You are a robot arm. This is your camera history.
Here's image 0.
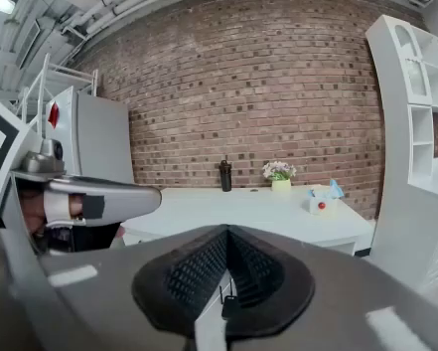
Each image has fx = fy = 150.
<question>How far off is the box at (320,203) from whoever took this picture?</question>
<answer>0.545 meters.</answer>
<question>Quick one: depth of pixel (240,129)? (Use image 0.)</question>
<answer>1.005 meters.</answer>
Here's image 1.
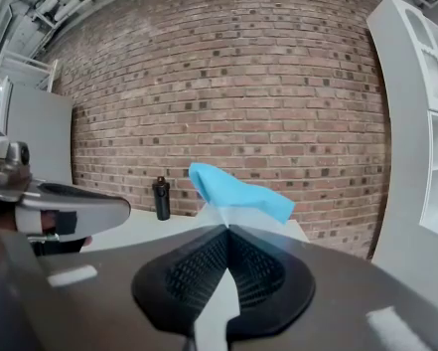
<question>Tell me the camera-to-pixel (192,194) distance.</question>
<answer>0.788 meters.</answer>
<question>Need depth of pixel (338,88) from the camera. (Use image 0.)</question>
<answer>0.753 meters.</answer>
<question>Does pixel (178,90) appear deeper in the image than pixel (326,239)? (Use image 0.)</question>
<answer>Yes.</answer>
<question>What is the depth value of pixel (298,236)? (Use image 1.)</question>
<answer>0.543 meters.</answer>
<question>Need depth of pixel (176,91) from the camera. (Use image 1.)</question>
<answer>0.701 meters.</answer>
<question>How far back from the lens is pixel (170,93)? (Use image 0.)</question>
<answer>1.068 meters.</answer>
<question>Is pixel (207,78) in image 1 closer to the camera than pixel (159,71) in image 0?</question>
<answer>Yes.</answer>
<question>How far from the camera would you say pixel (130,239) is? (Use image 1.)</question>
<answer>0.560 meters.</answer>
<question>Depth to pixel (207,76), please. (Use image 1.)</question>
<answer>0.657 meters.</answer>
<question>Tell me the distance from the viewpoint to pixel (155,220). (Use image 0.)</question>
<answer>0.717 meters.</answer>
